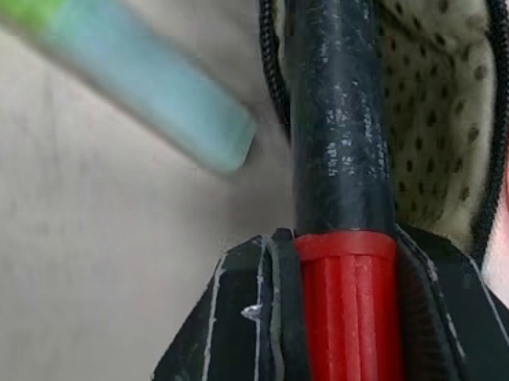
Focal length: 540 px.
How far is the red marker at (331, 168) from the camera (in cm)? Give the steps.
Real size ≈ 1.7 cm
Edge pixels: (295, 170), (388, 165)
Size in the image = √((388 − 295)² + (170 − 165)²) = 93 px
Depth = focal length × real size ÷ size in the image = 540 × 1.7 ÷ 93 = 9.9 cm
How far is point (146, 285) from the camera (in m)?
0.169
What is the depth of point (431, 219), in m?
0.133
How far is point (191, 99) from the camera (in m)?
0.192
